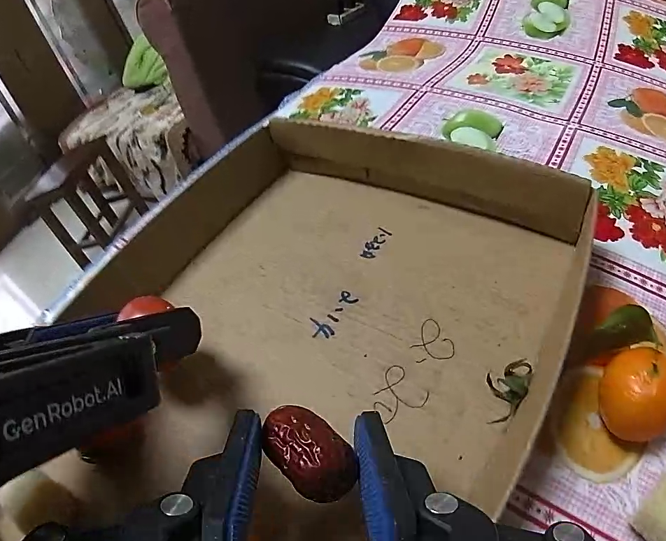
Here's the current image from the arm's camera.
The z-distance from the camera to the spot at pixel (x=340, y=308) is 19.4 centimetres.
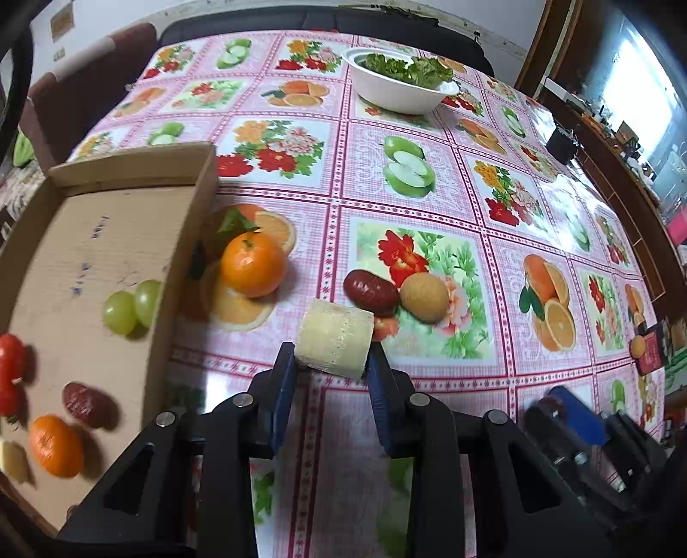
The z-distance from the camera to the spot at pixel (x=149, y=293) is 11.2 centimetres.
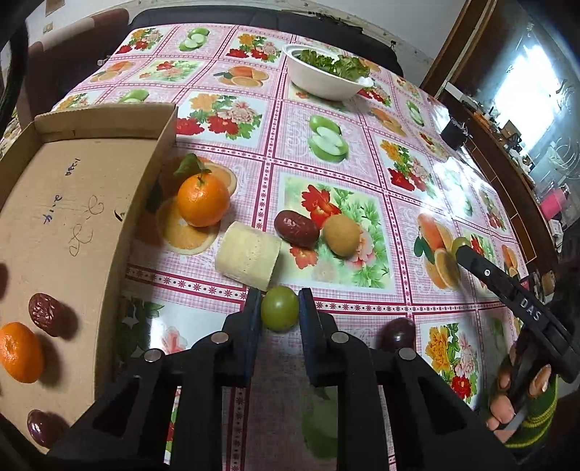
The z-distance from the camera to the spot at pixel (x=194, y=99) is 21.5 centimetres.
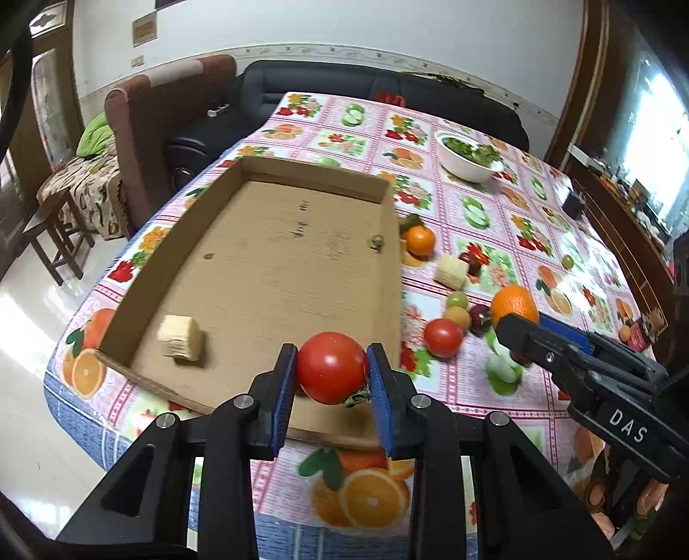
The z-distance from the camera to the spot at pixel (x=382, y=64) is 122.8 centimetres.
